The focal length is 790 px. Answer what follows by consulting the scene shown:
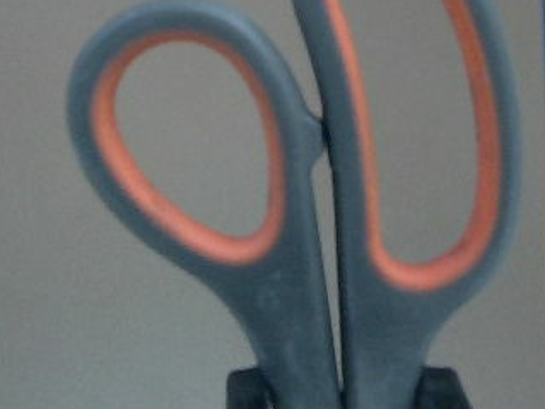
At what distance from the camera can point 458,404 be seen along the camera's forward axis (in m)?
0.144

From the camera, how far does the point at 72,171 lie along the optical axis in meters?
0.289

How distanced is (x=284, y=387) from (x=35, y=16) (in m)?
0.181

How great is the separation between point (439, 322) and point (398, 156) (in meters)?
0.143

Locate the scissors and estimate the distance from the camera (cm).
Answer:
(306, 166), 14.0 cm

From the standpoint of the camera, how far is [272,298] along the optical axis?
5.69 inches

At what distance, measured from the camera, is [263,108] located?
14.2 cm

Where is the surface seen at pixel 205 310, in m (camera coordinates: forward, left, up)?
(0.299, 0.025, -0.039)

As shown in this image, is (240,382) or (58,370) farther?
(58,370)

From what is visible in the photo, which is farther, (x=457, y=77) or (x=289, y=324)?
(x=457, y=77)

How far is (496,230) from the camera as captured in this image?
237mm

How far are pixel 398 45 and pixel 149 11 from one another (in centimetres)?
11.1

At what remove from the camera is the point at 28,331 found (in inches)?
11.99

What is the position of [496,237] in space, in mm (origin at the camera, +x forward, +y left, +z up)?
(232, -65, -9)

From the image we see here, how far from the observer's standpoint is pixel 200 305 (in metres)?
0.299

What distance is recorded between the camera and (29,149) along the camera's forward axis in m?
0.287

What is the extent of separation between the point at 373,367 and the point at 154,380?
17.5 centimetres

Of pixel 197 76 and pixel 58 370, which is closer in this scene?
pixel 197 76
